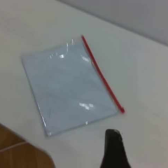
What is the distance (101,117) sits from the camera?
0.602 meters

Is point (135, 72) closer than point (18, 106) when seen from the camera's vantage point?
No

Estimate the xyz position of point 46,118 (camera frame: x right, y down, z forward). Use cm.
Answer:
(-10.4, 9.5, 58.2)

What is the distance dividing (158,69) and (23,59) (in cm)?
45.2

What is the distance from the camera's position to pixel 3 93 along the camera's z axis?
0.616m

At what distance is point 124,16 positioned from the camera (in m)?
0.828

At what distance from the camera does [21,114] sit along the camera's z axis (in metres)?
0.584

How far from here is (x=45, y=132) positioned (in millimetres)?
559

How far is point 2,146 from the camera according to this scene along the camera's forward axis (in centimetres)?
128.1

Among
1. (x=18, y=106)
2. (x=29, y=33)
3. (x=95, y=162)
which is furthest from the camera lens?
(x=29, y=33)

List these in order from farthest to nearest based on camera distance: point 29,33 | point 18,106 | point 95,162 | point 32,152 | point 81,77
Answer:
point 32,152 → point 29,33 → point 81,77 → point 18,106 → point 95,162

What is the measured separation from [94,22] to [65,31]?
0.128 m

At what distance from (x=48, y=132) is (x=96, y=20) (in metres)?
0.504

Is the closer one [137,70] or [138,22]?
[137,70]

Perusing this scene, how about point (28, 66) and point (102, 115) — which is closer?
point (102, 115)

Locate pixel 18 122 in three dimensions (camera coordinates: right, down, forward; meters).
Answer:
(-0.176, 0.104, 0.568)

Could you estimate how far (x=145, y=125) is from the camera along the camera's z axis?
602mm

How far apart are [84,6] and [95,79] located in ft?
1.211

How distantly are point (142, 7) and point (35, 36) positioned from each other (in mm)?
393

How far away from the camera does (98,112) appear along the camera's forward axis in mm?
609

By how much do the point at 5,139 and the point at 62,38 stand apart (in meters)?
0.841

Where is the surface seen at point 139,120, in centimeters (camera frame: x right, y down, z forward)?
(15.7, 10.3, 60.9)

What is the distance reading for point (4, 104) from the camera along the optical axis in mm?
597
